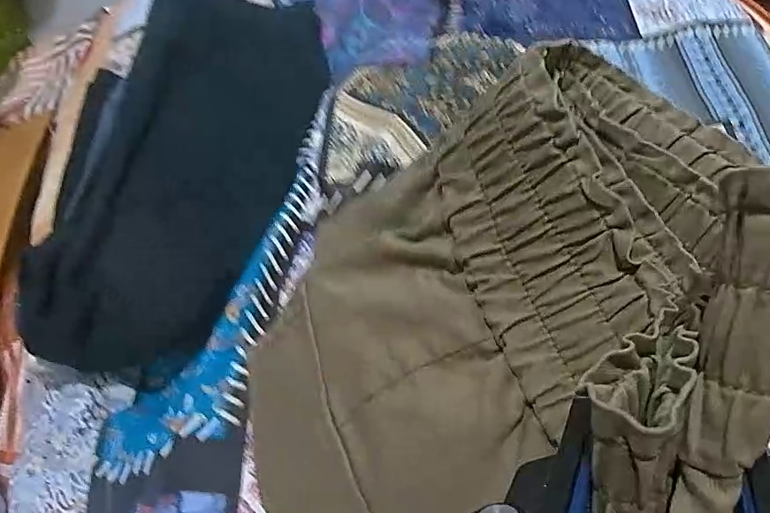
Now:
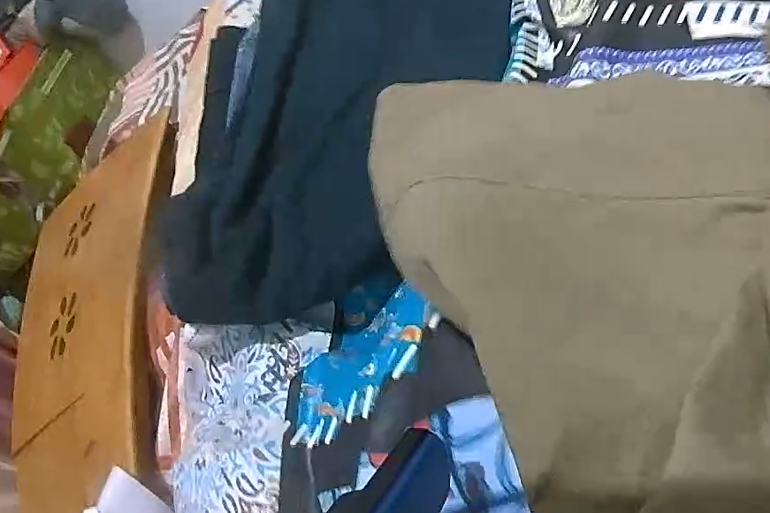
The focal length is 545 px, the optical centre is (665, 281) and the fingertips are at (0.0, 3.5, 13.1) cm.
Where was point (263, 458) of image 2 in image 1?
[76, 482]
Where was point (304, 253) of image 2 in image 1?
[123, 320]
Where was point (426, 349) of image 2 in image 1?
[183, 442]
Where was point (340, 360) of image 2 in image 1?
[138, 417]
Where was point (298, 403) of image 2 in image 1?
[105, 444]
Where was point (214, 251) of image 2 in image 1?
[57, 298]
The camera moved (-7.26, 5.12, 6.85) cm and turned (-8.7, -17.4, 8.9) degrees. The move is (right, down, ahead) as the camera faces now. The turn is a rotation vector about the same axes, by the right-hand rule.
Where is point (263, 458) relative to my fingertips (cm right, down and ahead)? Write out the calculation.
Same point in image 1: (76, 482)
Lens distortion: too large to triangulate
Estimated depth ≈ 21.6 cm
Right of the camera ≈ -21.1 cm
Down from the camera ≈ 9.3 cm
Offset = (right, down, depth) − fingertips = (-21.1, 9.3, 21.6) − (0.0, 3.5, 13.1) = (-21.1, 5.8, 8.5) cm
Would the fingertips close on that exact spot? no
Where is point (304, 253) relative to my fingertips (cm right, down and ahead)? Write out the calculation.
Same point in image 1: (123, 320)
Lens distortion: too large to triangulate
Estimated depth ≈ 24.8 cm
Right of the camera ≈ -19.6 cm
Down from the camera ≈ -1.5 cm
Offset = (right, down, depth) − fingertips = (-19.6, -1.5, 24.8) − (0.0, 3.5, 13.1) = (-19.6, -5.0, 11.7) cm
Would the fingertips close on that exact spot? no
